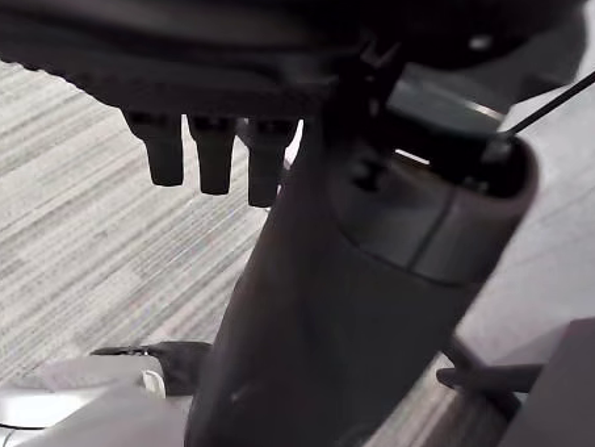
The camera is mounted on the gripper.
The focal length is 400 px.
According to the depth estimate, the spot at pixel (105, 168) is 64 centimetres from the camera.
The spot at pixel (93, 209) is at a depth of 61 centimetres.
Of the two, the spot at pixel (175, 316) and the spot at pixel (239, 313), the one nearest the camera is the spot at pixel (239, 313).
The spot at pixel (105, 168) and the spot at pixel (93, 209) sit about 8 centimetres from each other.
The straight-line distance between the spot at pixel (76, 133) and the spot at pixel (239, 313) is 69 centimetres.
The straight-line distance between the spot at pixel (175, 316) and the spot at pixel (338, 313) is 58 centimetres.
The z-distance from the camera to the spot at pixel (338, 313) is 7 centimetres.
